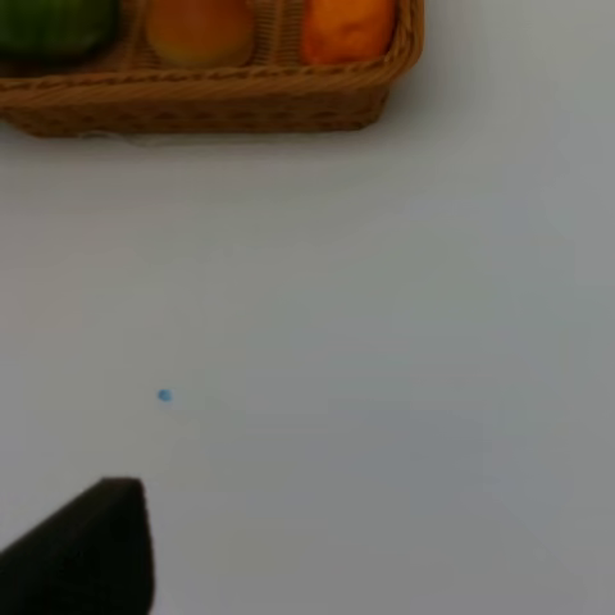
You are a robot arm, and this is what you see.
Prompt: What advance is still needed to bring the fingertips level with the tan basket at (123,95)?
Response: 344 mm

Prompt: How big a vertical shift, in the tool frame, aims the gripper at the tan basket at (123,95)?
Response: 21 mm up

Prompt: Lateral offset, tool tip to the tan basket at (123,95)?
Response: 160 mm left

